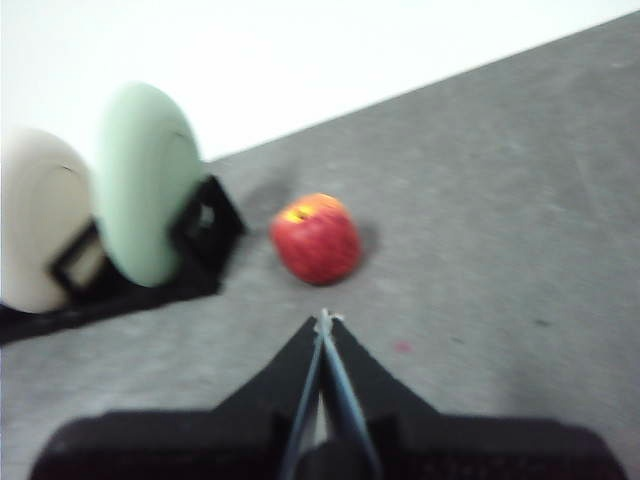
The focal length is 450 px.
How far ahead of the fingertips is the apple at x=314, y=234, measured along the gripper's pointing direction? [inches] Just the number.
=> 8.8
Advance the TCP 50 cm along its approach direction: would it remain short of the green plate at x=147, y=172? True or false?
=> false
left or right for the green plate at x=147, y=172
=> left
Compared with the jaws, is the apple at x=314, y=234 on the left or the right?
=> left
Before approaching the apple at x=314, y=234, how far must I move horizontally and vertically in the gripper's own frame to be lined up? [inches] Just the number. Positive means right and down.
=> -0.4, 2.2
